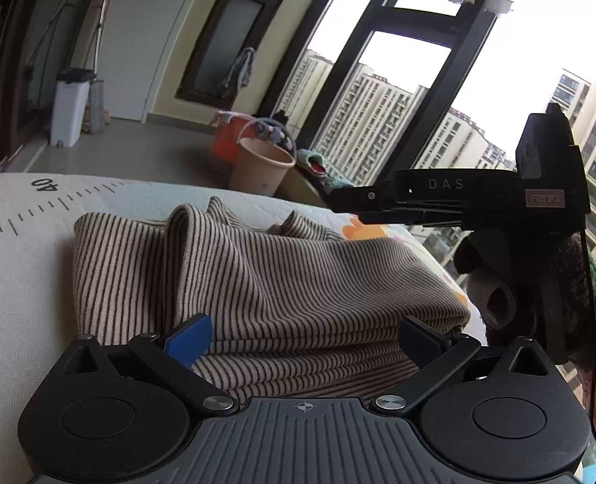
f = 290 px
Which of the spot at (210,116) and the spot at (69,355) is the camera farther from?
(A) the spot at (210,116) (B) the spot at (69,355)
A
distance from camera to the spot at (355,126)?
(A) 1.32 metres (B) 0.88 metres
A
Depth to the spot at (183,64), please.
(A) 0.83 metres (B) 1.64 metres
B
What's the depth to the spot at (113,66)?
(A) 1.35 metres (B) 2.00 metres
A
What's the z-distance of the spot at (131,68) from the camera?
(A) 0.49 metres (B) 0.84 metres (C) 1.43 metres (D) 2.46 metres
C
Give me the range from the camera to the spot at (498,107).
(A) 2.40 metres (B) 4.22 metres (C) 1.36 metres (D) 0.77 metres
D
